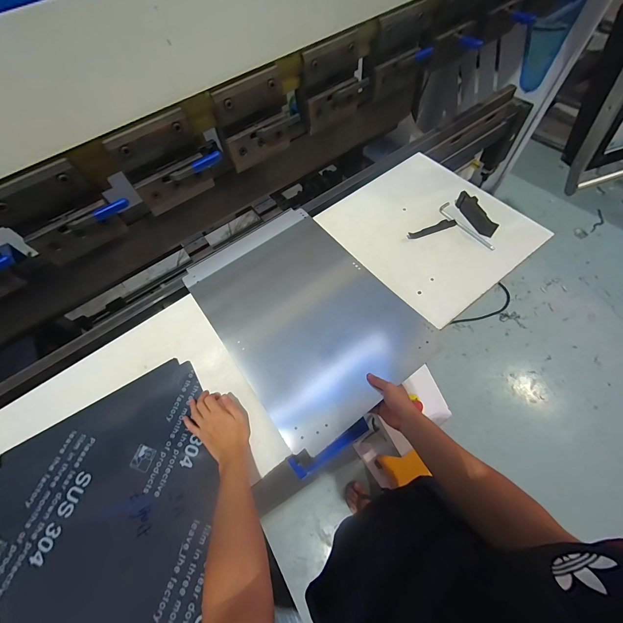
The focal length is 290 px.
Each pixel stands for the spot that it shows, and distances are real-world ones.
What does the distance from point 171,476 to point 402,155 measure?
1161 millimetres

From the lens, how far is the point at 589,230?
1.849m

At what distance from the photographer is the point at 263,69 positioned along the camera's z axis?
0.575 metres

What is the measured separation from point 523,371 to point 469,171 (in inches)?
42.33

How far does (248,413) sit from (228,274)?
0.420 m

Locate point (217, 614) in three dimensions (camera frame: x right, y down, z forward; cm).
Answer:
(-10.8, 34.9, 33.2)

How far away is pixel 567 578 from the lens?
0.248m

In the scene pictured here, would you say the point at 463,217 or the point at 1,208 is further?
the point at 463,217

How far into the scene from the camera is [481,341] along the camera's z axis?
5.221 ft

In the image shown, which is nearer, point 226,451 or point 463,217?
point 226,451

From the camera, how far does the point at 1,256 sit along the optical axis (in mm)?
509

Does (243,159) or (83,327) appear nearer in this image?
(243,159)

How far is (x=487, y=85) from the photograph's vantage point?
1448 millimetres

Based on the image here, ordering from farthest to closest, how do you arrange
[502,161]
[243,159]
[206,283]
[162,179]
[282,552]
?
1. [502,161]
2. [282,552]
3. [206,283]
4. [243,159]
5. [162,179]

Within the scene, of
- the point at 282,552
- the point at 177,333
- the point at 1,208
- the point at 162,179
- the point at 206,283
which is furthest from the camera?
the point at 282,552

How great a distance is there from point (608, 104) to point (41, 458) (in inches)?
63.06

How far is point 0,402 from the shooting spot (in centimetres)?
71.8

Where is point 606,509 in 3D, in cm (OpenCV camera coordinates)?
(121.5, 81.5, 119.0)

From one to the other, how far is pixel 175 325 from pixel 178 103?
48.9 centimetres

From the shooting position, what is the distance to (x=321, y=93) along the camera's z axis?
0.655 metres

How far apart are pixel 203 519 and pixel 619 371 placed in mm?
1969

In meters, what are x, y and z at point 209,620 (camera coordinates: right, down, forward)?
(-0.116, 0.353, 0.330)

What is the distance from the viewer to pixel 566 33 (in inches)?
45.89
